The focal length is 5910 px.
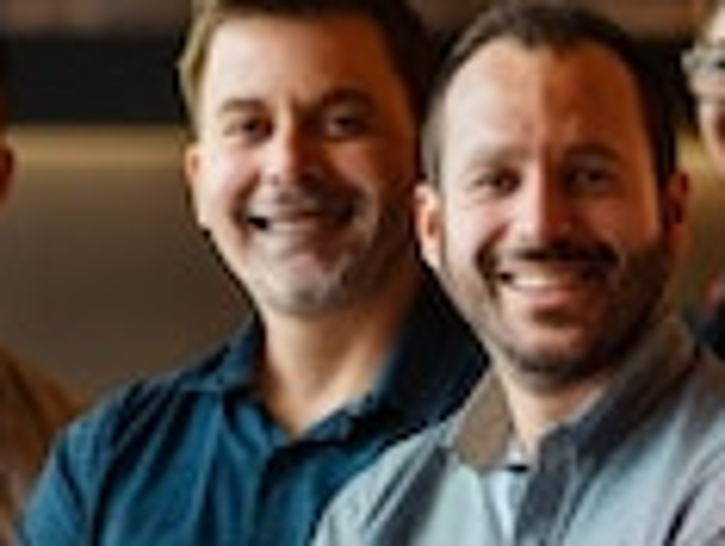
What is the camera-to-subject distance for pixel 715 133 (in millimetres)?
4726

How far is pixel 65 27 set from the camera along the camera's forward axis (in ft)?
29.1

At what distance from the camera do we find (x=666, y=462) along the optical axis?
11.7ft

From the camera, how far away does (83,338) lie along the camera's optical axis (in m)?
9.08

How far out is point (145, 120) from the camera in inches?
345

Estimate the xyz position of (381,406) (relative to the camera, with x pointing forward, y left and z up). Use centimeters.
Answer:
(408, -1, -9)

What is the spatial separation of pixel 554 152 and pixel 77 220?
5.40m

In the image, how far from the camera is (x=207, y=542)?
4.07 m

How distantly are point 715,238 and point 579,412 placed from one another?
5.25m

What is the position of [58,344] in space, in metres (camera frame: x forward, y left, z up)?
(9.09, 0.47, -0.11)

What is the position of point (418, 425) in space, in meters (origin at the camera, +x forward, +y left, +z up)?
(4.06, -0.04, -0.10)

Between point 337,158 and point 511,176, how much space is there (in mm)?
391

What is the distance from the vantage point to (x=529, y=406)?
368 cm

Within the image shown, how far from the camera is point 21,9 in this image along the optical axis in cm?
890

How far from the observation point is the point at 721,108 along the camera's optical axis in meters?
4.72

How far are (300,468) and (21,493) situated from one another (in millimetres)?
547
